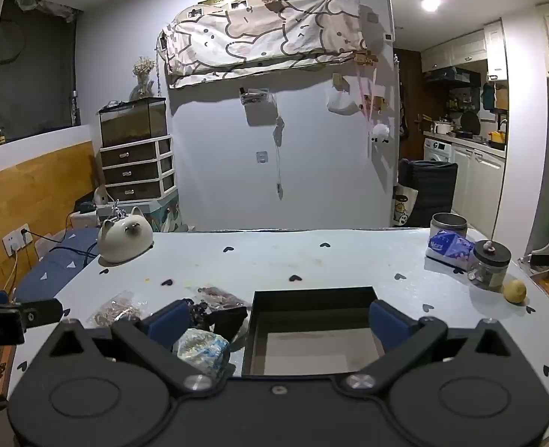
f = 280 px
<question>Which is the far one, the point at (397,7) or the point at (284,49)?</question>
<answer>the point at (397,7)</answer>
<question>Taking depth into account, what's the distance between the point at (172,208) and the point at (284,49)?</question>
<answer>0.96 meters</answer>
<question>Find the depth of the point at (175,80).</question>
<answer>1.20 meters</answer>
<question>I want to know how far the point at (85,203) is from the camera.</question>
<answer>1.23 meters</answer>
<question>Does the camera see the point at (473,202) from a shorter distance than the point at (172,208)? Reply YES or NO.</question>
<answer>NO</answer>
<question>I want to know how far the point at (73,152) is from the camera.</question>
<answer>1.22 meters</answer>
